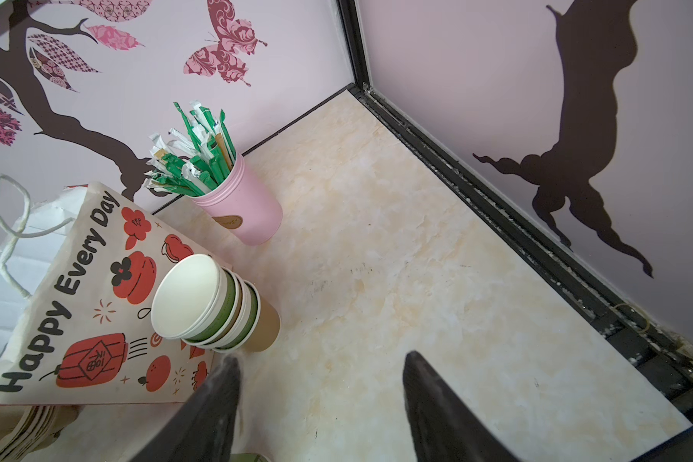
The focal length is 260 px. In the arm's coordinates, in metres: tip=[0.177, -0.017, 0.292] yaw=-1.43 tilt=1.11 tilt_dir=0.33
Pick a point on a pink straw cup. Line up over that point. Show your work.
Pink straw cup: at (239, 204)
Where the gripper would land: (403, 397)
Offset right in the image ≈ -0.202 m
Offset up in the image ≈ 0.252 m
Image right, in the arm's axes = (cos(yaw), sin(yaw)) = (cos(-1.43), sin(-1.43)) = (0.140, -0.990)
Image up, in the arm's axes = (-sin(yaw), cos(yaw)) = (0.990, 0.140)
Move = offset right × image right + offset up × image up = -0.202 × (0.140, -0.990) + 0.252 × (0.990, 0.140) = (0.221, 0.235) m
New position = tip + move = (0.177, -0.017) + (0.221, 0.235) = (0.398, 0.218) m
Length of the move = √(0.221² + 0.235²) = 0.323 m
Already lined up (within 0.02 m)? 0.323 ≥ 0.02, so no
